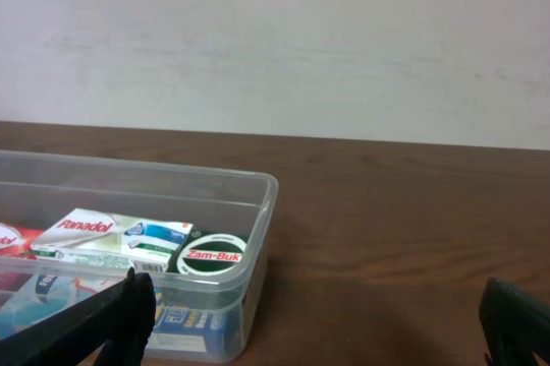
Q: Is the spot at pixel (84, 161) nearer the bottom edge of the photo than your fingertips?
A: No.
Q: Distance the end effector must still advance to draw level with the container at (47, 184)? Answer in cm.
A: Looking down the gripper's axis, the fingertips are behind the container by 21.6 cm.
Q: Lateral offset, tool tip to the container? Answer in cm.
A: Measured left/right from the fingertips, the container sits 26.5 cm left.
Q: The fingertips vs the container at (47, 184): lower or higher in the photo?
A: The fingertips are lower in the photo.
